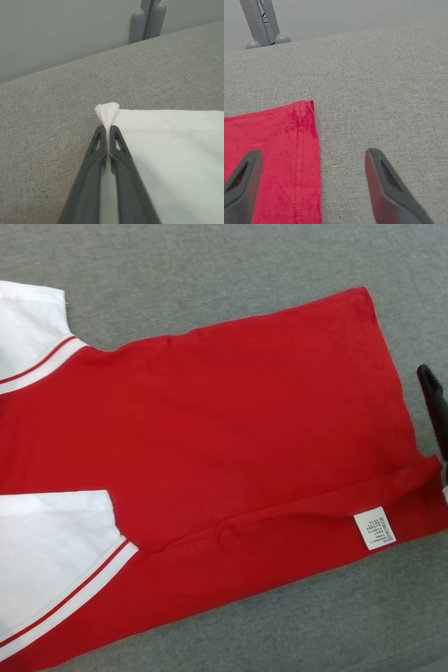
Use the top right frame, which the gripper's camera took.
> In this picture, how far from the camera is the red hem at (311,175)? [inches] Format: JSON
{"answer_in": 6.8}
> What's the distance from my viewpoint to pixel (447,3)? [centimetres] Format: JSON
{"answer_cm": 62.5}
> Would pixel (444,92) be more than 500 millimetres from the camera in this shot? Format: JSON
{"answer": false}
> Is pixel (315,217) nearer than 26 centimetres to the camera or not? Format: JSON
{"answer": true}
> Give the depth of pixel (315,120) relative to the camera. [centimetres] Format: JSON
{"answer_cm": 21.6}
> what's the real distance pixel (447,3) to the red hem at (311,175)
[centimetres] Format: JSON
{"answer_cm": 60.1}
